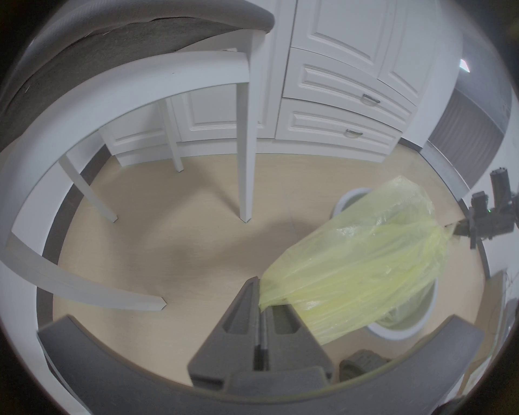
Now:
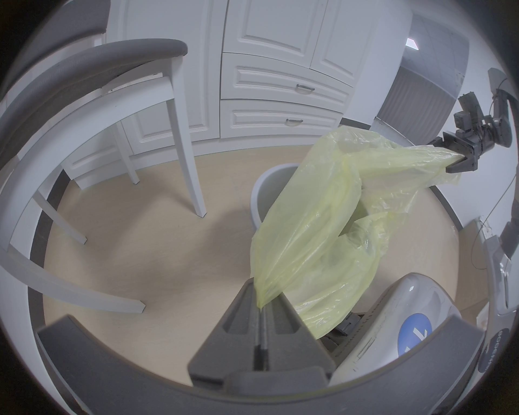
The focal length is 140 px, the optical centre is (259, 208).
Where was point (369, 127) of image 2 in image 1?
[420, 149]
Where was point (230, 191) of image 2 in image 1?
[279, 199]
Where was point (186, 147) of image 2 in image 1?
[249, 142]
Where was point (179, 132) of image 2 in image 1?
[247, 124]
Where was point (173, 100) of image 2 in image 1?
[246, 85]
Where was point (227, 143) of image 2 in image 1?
[280, 145]
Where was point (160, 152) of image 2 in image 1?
[209, 143]
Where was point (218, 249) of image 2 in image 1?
[257, 261]
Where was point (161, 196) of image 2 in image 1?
[204, 190]
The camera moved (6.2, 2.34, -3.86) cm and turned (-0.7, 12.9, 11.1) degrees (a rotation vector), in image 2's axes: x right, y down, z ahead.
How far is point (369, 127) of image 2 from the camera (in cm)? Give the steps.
Match in image 1: (420, 149)
Lens distortion: too large to triangulate
Estimated depth ≈ 173.7 cm
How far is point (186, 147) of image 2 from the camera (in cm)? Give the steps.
Match in image 1: (249, 142)
Lens distortion: too large to triangulate
Estimated depth ≈ 25.0 cm
